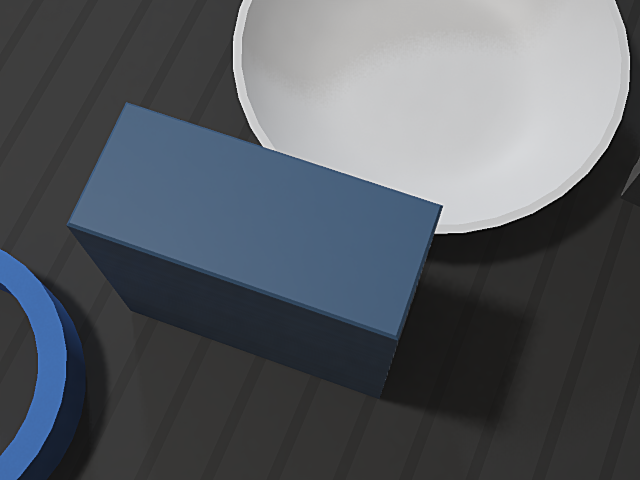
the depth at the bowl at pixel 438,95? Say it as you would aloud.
thirty-three centimetres

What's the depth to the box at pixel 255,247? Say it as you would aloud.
twenty-three centimetres

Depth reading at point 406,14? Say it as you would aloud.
thirty-five centimetres

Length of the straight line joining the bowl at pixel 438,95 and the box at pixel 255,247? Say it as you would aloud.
thirteen centimetres

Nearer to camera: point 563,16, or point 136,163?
point 136,163

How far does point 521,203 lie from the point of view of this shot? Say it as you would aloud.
thirty centimetres

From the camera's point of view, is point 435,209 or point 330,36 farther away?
point 330,36

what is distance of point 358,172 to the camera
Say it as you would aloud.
thirty-two centimetres

